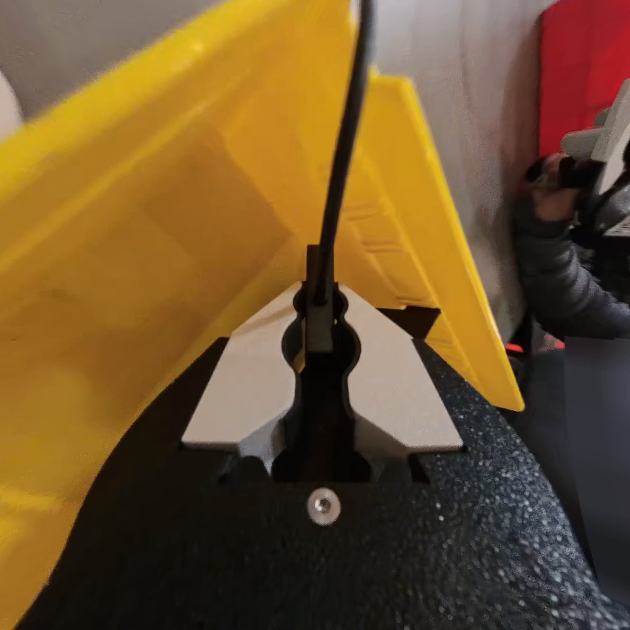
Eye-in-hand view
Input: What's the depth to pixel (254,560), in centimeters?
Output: Depth: 4.4 centimeters.
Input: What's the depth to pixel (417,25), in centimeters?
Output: Depth: 22.9 centimeters.
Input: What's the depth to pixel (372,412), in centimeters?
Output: Depth: 7.0 centimeters.
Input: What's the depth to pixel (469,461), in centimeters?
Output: Depth: 6.0 centimeters.
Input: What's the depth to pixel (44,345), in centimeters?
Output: Depth: 12.3 centimeters.
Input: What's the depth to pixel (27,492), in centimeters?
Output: Depth: 12.7 centimeters.
